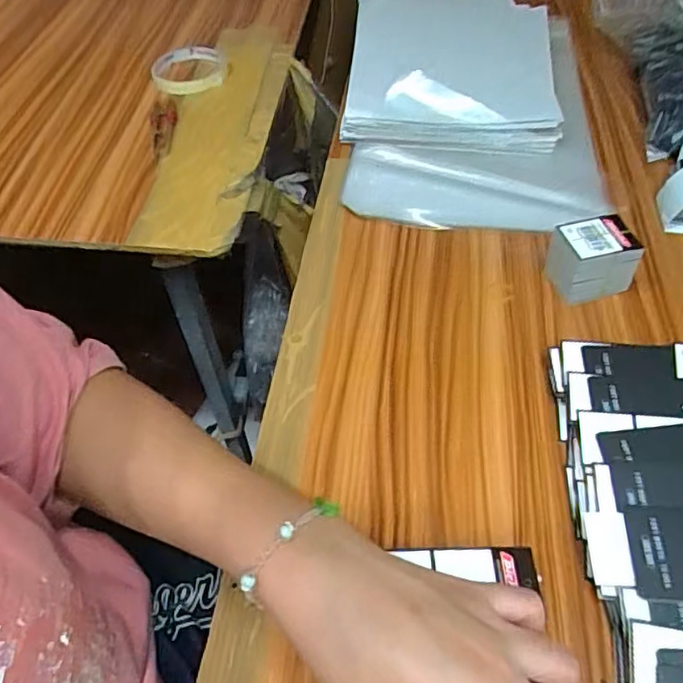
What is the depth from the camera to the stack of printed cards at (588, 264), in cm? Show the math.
Edge pixels: (546, 257), (642, 257)
Actual size across the view ≈ 7.2 cm
Size in the image = 642 - 546 = 96 px
Focal length ≈ 590 px
Distance = focal length · actual size / size in the image = 590 · 7.2 / 96 = 44.2 cm
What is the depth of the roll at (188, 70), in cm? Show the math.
Edge pixels: (151, 80), (226, 60)
Actual size across the view ≈ 8.7 cm
Size in the image = √((226 - 151)² + (80 - 60)²) = 78 px
Distance = focal length · actual size / size in the image = 590 · 8.7 / 78 = 65.8 cm
